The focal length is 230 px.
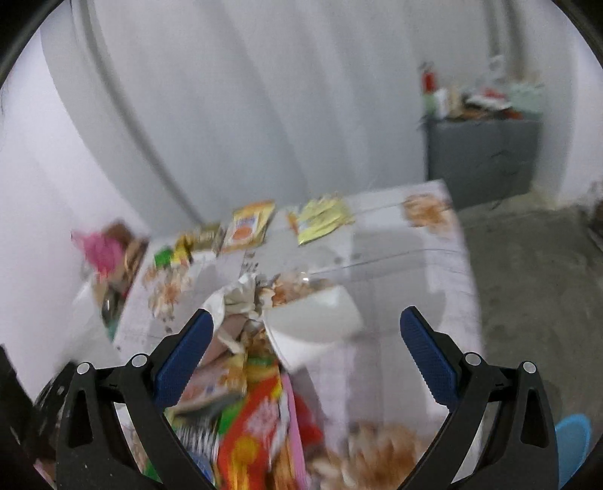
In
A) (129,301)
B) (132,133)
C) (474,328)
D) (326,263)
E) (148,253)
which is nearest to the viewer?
(474,328)

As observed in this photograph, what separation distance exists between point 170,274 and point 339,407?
1.325ft

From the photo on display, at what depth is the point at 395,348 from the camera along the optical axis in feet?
0.659

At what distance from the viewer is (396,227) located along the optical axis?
0.298 meters

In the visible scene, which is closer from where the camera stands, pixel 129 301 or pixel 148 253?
pixel 129 301

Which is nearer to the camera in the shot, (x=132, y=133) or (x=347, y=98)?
(x=347, y=98)

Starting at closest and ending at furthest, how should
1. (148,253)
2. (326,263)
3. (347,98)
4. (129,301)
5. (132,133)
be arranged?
(326,263) < (129,301) < (148,253) < (347,98) < (132,133)

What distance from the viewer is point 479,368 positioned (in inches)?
2.16

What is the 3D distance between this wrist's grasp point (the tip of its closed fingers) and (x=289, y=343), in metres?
0.084

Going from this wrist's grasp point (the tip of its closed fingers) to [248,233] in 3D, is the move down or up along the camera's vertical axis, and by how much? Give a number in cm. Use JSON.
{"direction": "up", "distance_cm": 6.2}

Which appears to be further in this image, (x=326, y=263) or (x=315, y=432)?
(x=326, y=263)

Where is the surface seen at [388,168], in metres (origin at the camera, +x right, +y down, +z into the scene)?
(0.336, -0.337, 0.894)

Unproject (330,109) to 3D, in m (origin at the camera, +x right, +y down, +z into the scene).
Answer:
(0.080, -0.509, 0.740)

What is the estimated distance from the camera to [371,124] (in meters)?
0.763

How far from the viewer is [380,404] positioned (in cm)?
17.0

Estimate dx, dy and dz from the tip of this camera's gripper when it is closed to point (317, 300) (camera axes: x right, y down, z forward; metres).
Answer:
(0.007, 0.011, 0.081)

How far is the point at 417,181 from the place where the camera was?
3.024ft

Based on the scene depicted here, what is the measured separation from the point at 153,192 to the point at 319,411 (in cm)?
130.3

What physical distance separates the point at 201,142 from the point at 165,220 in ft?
1.729

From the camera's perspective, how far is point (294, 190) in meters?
1.030

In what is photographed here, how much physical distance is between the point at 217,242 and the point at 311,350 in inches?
11.18

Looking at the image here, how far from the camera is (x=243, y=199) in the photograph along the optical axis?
108.8cm

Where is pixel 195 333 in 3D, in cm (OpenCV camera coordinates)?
(-4.7, 3.5, 8.5)

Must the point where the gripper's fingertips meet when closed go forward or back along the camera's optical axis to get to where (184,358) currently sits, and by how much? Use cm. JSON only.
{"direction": "back", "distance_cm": 5.6}

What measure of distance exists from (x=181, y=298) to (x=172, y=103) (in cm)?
85.7

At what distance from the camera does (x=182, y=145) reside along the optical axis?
866mm

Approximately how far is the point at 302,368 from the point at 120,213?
4.214ft
